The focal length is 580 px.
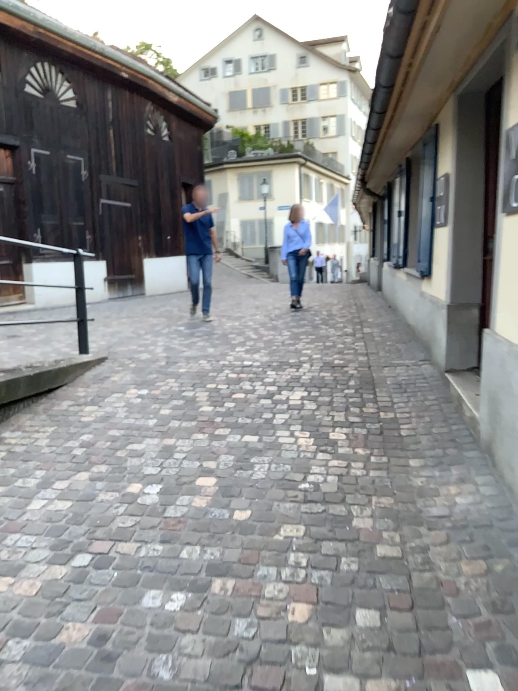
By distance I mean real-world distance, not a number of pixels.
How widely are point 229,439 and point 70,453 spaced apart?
0.92 metres

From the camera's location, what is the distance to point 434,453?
3.09 meters

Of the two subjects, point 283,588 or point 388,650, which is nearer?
point 388,650

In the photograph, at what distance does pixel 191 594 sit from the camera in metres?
2.06

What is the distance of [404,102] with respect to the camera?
14.9 feet

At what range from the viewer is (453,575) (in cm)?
210

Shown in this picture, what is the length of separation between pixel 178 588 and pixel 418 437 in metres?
1.76

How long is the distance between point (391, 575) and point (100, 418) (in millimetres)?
2388

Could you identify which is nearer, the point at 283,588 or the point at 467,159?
the point at 283,588

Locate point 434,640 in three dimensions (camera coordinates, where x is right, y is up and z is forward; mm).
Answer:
(552, -943, 1807)

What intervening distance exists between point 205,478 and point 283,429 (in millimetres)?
774

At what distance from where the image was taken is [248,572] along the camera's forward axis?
2.18 metres

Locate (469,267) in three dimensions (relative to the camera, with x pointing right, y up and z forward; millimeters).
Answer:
(1488, 497, 4066)

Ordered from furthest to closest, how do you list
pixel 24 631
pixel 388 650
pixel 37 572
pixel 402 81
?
pixel 402 81 → pixel 37 572 → pixel 24 631 → pixel 388 650

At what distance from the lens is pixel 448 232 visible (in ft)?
13.7

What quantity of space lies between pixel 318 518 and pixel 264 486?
0.40 m

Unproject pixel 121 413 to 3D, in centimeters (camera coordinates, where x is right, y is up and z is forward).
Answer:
(-94, -52, 400)

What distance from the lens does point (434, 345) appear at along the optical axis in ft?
15.2

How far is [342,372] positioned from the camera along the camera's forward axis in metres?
4.83

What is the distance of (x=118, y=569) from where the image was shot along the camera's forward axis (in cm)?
222

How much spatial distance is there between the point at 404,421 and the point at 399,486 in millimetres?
877

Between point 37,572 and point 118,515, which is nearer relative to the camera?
point 37,572

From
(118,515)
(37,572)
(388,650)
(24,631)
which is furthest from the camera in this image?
(118,515)
